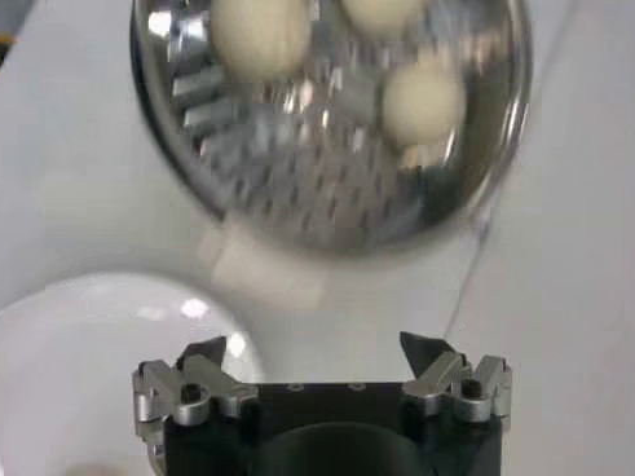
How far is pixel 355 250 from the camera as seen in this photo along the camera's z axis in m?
0.323

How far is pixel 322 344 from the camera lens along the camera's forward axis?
519 mm

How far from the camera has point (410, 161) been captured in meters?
0.373

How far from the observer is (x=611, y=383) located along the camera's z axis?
71.1 cm

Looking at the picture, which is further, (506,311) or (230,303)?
(506,311)

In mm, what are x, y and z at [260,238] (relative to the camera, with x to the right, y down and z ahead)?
(-42, 1, 309)

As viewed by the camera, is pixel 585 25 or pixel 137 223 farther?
pixel 585 25

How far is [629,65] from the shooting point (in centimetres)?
67.8

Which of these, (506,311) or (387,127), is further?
(506,311)

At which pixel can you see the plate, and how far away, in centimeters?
(48, 374), 39.6 centimeters

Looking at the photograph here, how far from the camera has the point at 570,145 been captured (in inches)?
25.34

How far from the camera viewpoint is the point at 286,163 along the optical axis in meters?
0.341

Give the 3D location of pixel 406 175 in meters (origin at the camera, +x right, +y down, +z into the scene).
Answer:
(0.077, -0.054, 0.374)

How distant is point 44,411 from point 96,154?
257 mm

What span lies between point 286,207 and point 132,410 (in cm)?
27.9

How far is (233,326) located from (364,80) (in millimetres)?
272

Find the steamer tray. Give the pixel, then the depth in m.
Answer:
(307, 181), 0.348 m

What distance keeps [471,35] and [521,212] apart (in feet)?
1.066

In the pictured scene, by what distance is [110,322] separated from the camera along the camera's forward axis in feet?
1.359
